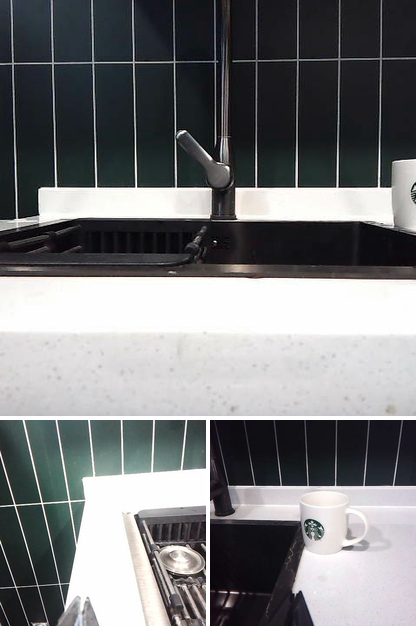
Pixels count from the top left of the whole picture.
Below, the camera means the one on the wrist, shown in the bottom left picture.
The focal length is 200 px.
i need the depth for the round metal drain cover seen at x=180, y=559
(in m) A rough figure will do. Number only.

0.37

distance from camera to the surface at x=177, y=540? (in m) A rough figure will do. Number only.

0.44

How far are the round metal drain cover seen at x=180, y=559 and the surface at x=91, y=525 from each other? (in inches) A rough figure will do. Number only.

7

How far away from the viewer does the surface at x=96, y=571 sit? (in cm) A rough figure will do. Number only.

28

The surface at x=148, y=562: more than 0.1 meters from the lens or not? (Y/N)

Y

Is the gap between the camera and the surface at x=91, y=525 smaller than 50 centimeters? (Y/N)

Y

